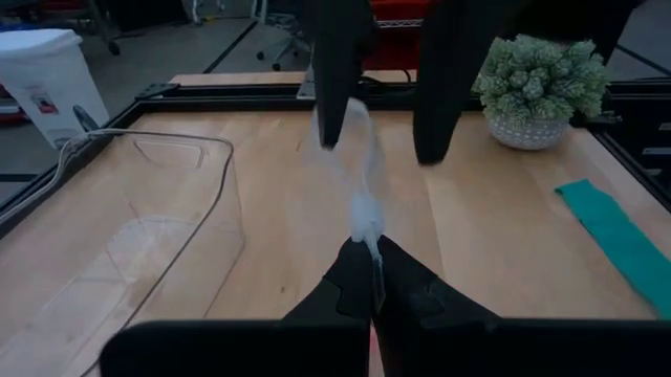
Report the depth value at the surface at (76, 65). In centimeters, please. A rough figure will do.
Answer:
About 183 cm.
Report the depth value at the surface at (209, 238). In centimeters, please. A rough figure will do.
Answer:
About 36 cm.
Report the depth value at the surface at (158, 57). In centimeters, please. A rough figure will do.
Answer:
About 320 cm.
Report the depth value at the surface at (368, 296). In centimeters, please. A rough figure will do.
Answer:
About 7 cm.
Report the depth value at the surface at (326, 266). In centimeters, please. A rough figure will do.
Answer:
About 32 cm.
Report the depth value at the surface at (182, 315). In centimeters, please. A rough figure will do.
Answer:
About 29 cm.
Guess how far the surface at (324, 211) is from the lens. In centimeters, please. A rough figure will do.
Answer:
About 38 cm.
